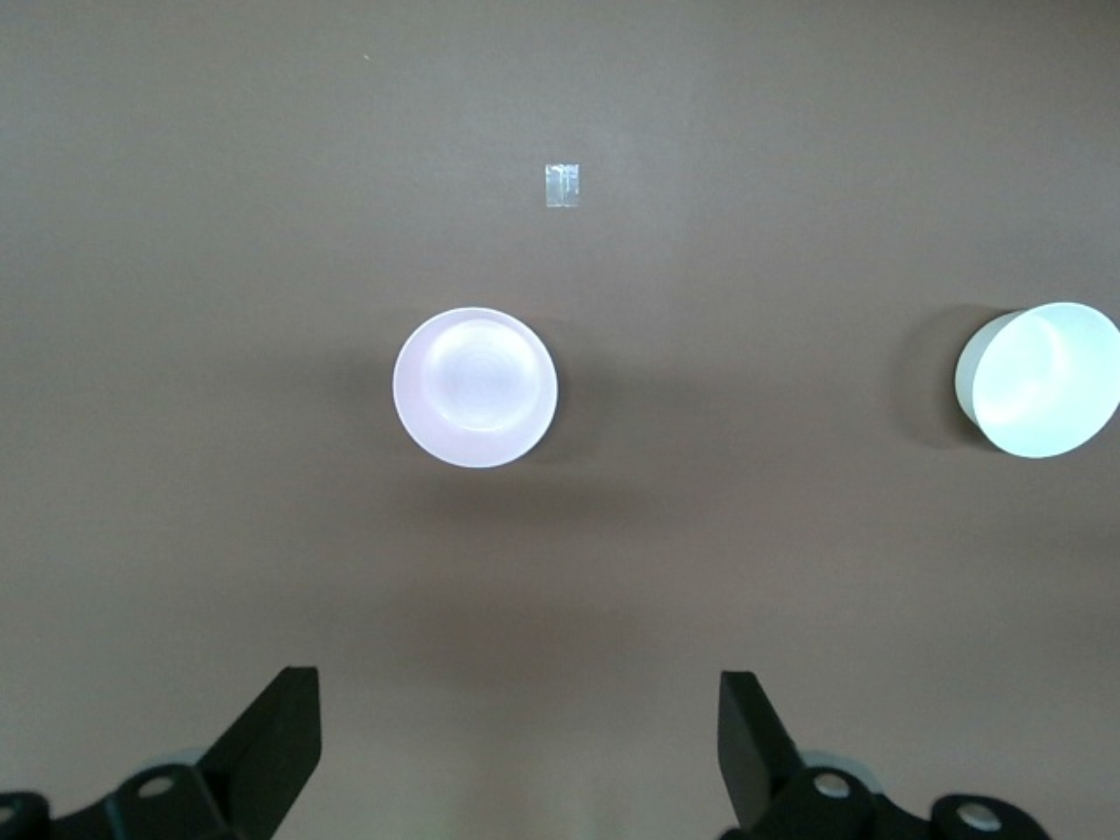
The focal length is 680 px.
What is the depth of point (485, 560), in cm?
58.2
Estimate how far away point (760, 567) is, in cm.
59.1
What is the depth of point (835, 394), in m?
0.551
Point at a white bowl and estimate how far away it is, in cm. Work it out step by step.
Position in the image: (1036, 378)
Endpoints: (1036, 307), (1036, 457)
Size in pixels = 457 − 307 = 150 px
Actual size ≈ 12.0 cm
Depth = focal length × actual size ÷ size in pixels = 680 × 12.0 ÷ 150 = 54.4 cm
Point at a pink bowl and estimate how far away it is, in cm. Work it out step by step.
Position in the image: (475, 387)
Endpoints: (392, 388), (557, 388)
Size in pixels = 557 − 392 = 165 px
Actual size ≈ 12.4 cm
Depth = focal length × actual size ÷ size in pixels = 680 × 12.4 ÷ 165 = 51.1 cm
